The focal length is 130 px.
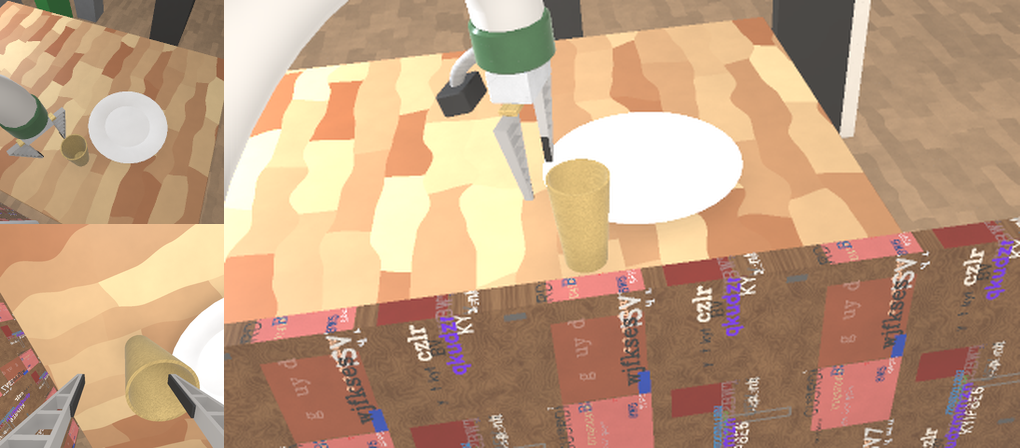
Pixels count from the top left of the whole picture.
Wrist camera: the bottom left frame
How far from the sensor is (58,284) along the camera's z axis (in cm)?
20.5

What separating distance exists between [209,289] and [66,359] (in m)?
0.26

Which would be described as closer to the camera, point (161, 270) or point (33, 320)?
point (161, 270)

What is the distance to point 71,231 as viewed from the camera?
0.19 m

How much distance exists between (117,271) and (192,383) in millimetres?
175

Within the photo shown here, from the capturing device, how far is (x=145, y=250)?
19.3cm

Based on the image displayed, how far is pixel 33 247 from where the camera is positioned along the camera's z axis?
191 millimetres

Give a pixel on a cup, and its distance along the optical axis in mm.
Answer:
(153,380), 186 mm

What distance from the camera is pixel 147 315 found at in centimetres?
22.0

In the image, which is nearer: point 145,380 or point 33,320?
point 145,380

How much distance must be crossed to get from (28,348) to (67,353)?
318 mm

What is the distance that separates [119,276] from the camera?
203 millimetres

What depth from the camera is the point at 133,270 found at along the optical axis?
0.20 metres

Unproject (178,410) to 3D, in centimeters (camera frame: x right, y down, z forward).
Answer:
(6.8, 7.6, 13.6)

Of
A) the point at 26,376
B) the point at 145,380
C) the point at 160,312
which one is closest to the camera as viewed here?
the point at 145,380

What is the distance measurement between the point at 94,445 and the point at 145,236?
0.42 metres

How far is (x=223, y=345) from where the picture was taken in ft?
0.76

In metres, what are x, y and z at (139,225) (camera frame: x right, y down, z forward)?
(0.038, -0.153, 0.185)
